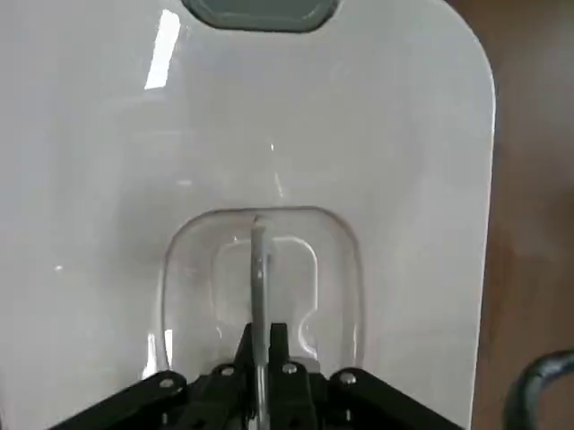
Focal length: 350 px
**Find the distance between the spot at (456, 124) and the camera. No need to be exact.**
Around 16 centimeters

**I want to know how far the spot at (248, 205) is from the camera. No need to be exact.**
Around 15 centimeters

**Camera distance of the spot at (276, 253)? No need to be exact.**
Around 16 centimeters

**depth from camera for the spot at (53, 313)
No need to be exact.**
Around 14 centimeters

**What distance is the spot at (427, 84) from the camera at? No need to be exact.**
Around 16 centimeters

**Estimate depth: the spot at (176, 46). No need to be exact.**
Around 14 centimeters

